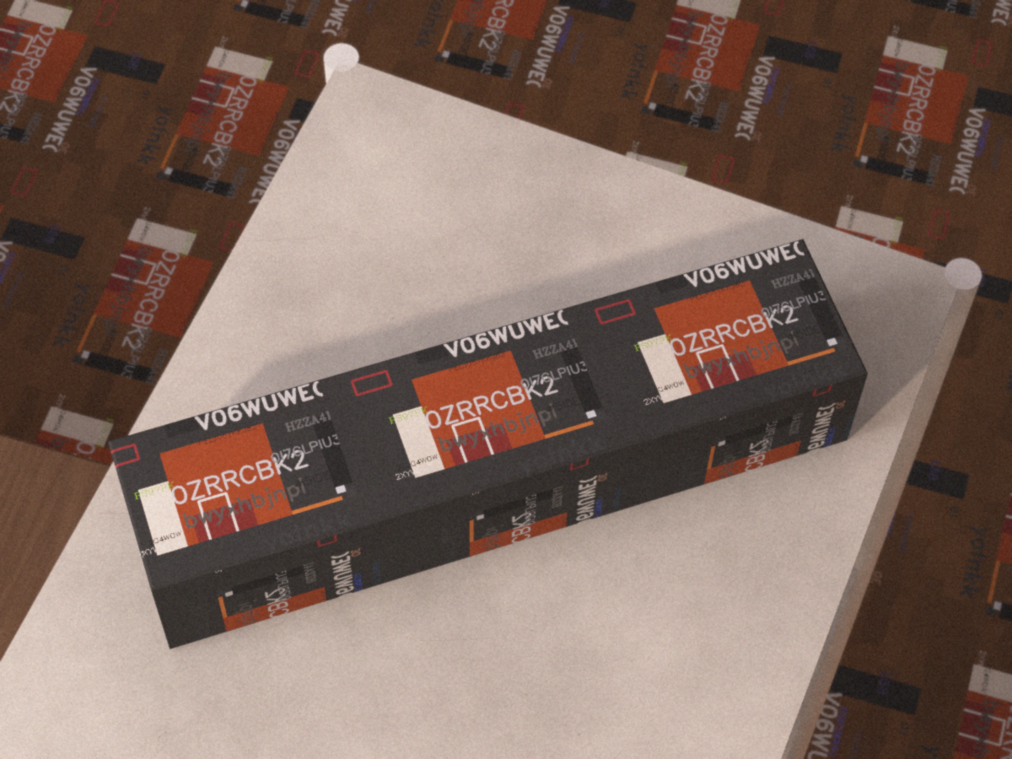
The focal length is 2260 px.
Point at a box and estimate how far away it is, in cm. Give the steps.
Position in the image: (487, 440)
Opposite edges: (138, 545), (847, 332)
Size in the image = sqrt((847 - 138)^2 + (545 - 332)^2) = 740 px
Actual size ≈ 19.5 cm
Distance = focal length * actual size / size in the image = 2260 * 19.5 / 740 = 59.6 cm
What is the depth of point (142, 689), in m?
0.596
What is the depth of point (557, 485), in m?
0.594
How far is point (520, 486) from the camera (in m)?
0.587
